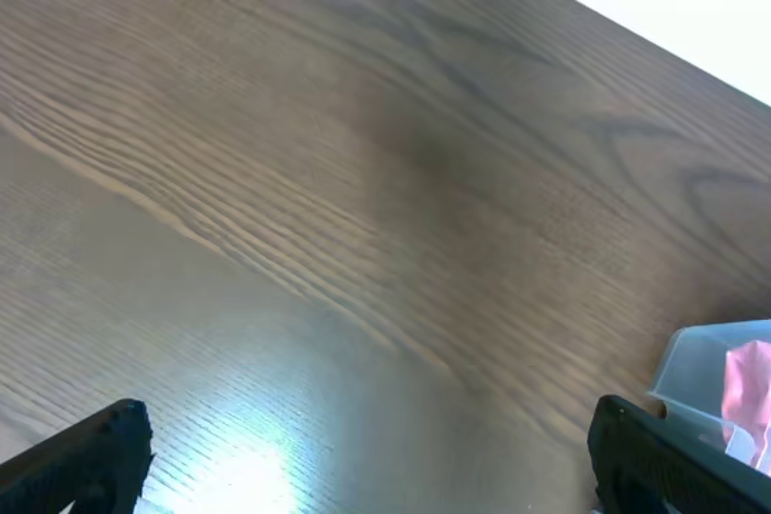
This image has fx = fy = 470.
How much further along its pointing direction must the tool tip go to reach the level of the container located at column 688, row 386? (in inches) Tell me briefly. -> About 8.3 in, forward only.
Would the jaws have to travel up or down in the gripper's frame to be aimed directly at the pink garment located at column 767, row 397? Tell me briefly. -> The gripper should go down.
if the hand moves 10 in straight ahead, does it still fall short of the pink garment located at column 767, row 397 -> no
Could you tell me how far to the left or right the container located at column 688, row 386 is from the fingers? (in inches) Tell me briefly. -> About 10.3 in to the right, I think.
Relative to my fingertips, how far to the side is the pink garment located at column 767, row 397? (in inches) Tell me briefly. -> Best guess: 11.0 in to the right.
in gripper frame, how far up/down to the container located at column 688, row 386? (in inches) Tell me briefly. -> Shift 7.0 in down.
